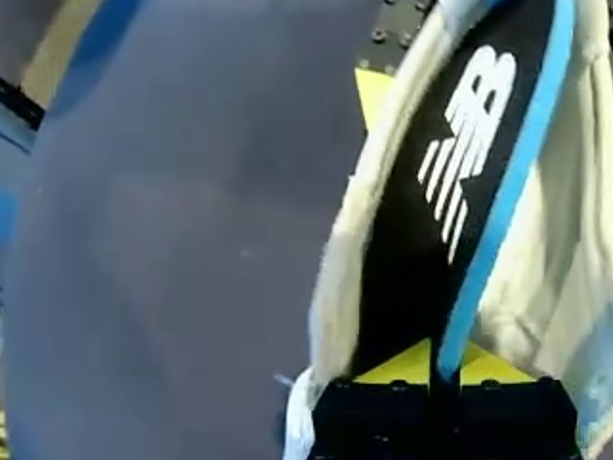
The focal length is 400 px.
(1) Out of pixel column 212, row 325 and pixel column 512, row 4, which one is the farther away?
[A] pixel column 212, row 325
[B] pixel column 512, row 4
Solution: [A] pixel column 212, row 325
(2) How far is pixel column 445, row 81 from pixel column 212, row 325?
[A] 16.4 centimeters
[B] 8.0 centimeters
[C] 3.9 centimeters
Solution: [A] 16.4 centimeters
(3) What's the depth of the insole located at column 468, row 125 in this frame?
[A] 9.3 centimeters
[B] 19.5 centimeters
[C] 13.5 centimeters
Solution: [A] 9.3 centimeters
(4) From where this photo was taken, how far away is pixel column 445, row 81?
[A] 4.1 centimeters
[B] 6.6 centimeters
[C] 10.4 centimeters
Solution: [C] 10.4 centimeters
